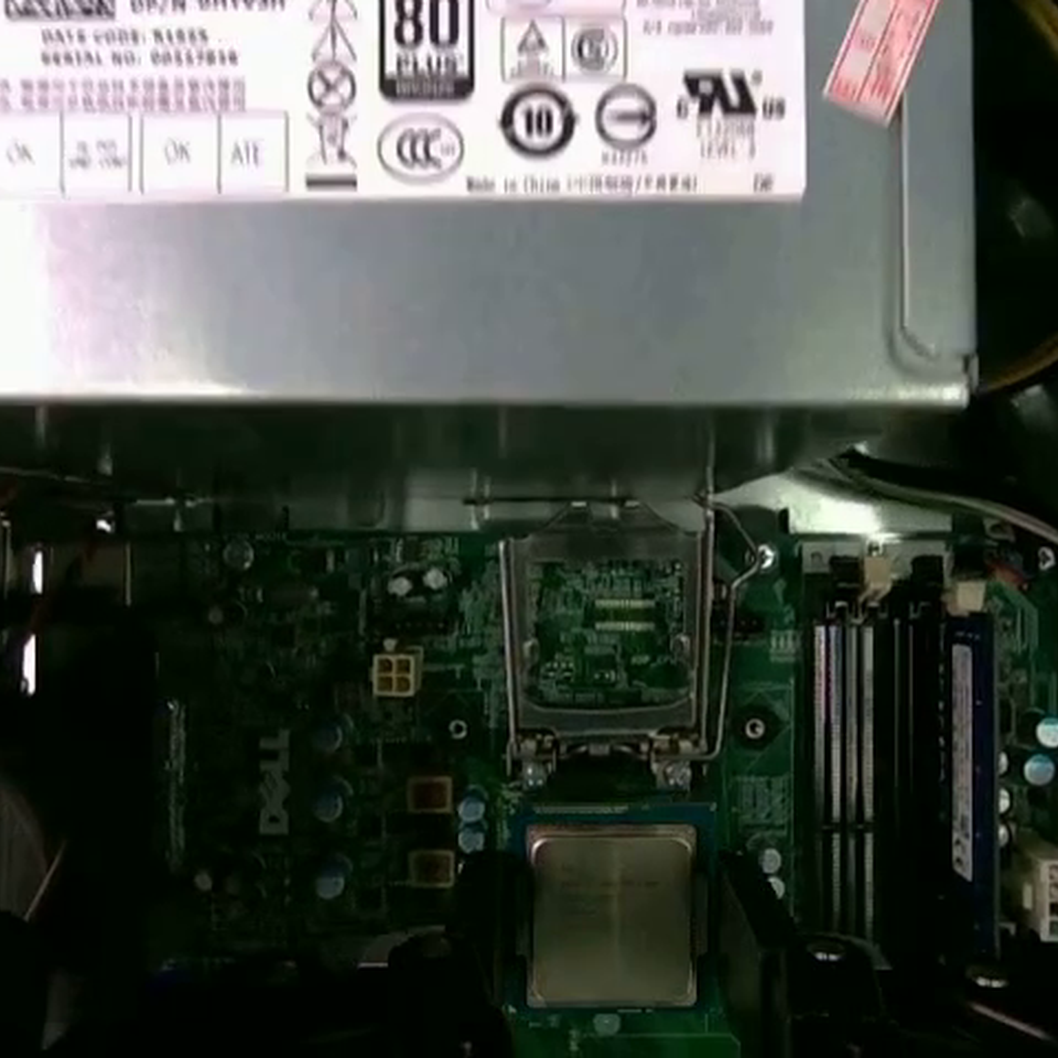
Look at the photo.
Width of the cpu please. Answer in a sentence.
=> The real-world width of the cpu is close to 1.1 inches.
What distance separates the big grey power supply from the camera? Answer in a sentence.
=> The camera sees the big grey power supply at a depth of 3.2 inches.
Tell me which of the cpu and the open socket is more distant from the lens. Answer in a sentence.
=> Measured from the camera, the farther of the cpu and the open socket is the open socket.
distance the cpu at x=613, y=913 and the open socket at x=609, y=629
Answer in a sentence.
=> The open socket lies at a distance from the cpu of about 3.3 inches.
